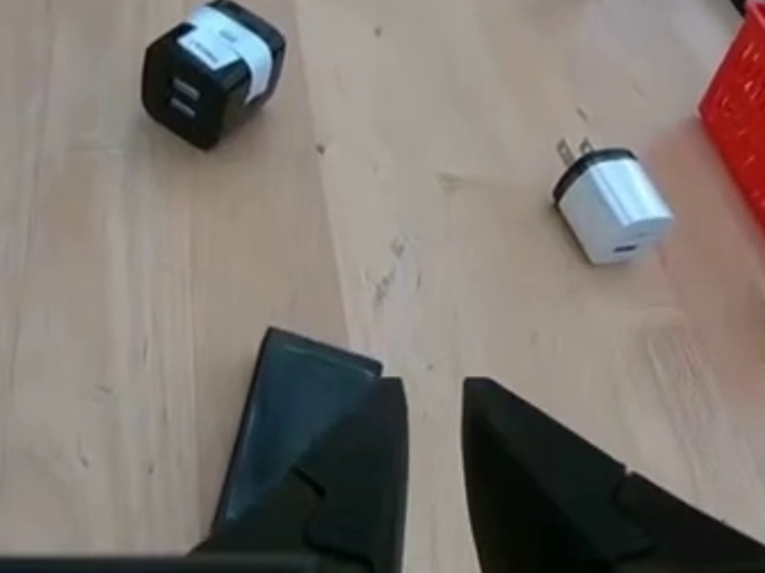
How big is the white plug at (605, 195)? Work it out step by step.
Actual size ≈ 4.5 cm
Edge pixels: (580, 152), (640, 254)
Size in the image = √((640 - 580)² + (254 - 152)²) = 118 px
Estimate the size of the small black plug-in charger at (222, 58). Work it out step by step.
Actual size ≈ 4.9 cm
Edge pixels: (159, 122), (261, 20)
Size in the image = √((261 - 159)² + (122 - 20)²) = 144 px
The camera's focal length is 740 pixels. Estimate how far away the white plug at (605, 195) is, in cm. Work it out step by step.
Depth = focal length × actual size / size in the image = 740 × 4.5 / 118 = 28.2 cm
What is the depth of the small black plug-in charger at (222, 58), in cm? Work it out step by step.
Depth = focal length × actual size / size in the image = 740 × 4.9 / 144 = 25.2 cm
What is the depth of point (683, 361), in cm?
27.0
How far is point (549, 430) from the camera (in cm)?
8.3
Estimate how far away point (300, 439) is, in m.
0.19
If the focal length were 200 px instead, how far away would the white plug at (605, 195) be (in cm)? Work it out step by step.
Depth = focal length × actual size / size in the image = 200 × 4.5 / 118 = 7.6 cm
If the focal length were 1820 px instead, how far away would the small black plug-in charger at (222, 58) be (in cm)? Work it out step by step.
Depth = focal length × actual size / size in the image = 1820 × 4.9 / 144 = 61.9 cm
